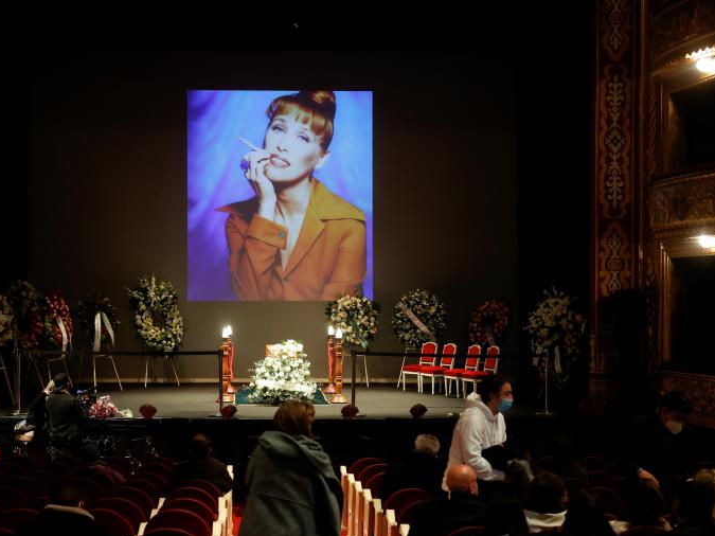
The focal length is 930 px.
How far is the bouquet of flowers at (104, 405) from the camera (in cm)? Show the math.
Opposite edges: (88, 411), (119, 411)
True span ~ 34.8 cm
Apparent span = 119 - 88 = 31 px
Distance = focal length * true span / apparent span = 930 * 34.8 / 31 = 1044.0 cm
